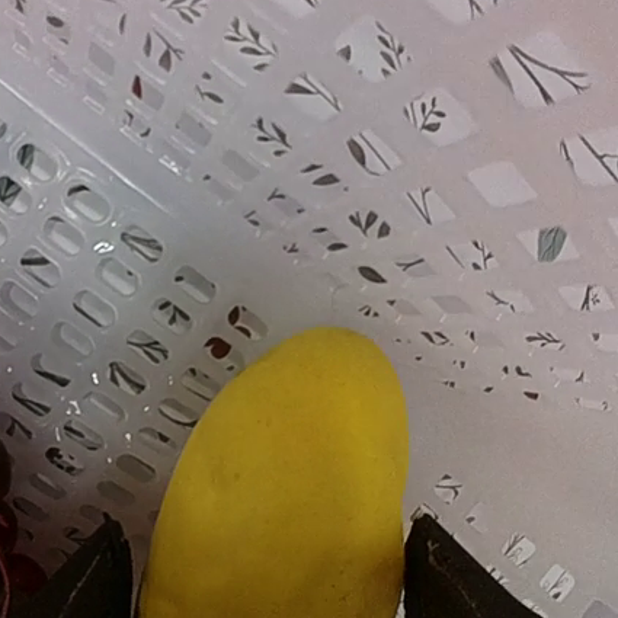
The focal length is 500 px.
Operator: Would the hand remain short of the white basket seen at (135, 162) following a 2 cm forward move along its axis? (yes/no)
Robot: yes
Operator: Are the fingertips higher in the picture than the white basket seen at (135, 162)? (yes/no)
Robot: no
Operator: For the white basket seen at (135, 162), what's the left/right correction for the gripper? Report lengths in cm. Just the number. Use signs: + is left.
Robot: 2.9
